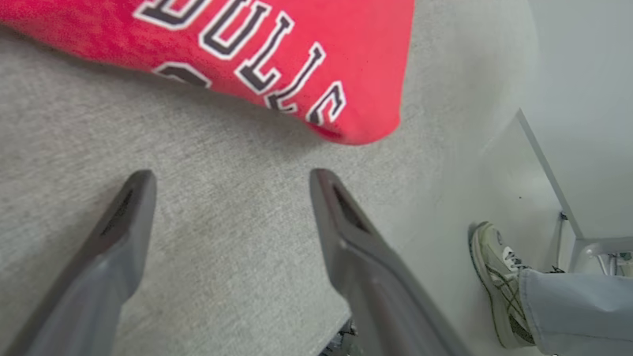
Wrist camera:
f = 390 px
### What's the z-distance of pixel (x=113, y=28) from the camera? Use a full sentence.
The z-distance from the camera to pixel (x=113, y=28) is 7.9 cm.

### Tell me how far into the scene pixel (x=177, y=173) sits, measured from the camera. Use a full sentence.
From the viewpoint of this photo, pixel (x=177, y=173) is 11.9 cm away.

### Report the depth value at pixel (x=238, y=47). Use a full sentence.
The camera sees pixel (x=238, y=47) at a depth of 9.7 cm.

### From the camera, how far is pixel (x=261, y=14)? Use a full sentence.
Pixel (x=261, y=14) has a depth from the camera of 10.0 cm.

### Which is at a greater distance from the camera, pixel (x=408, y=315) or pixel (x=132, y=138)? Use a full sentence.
Depth comparison of pixel (x=408, y=315) and pixel (x=132, y=138): the farther is pixel (x=132, y=138).

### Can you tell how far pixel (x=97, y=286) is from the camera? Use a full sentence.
The z-distance from the camera to pixel (x=97, y=286) is 6.6 cm.

